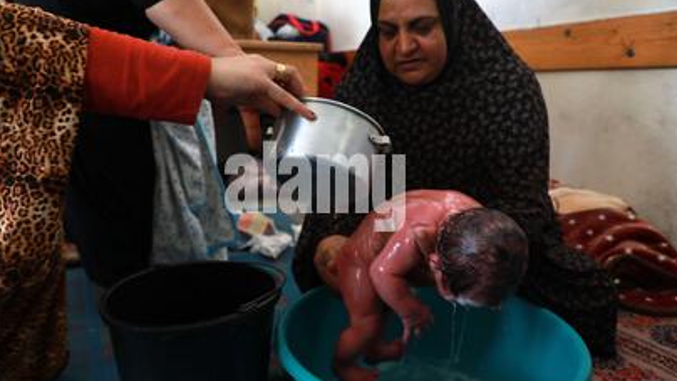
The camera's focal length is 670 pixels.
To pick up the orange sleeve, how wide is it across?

0.110 m

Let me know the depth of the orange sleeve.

0.955 m

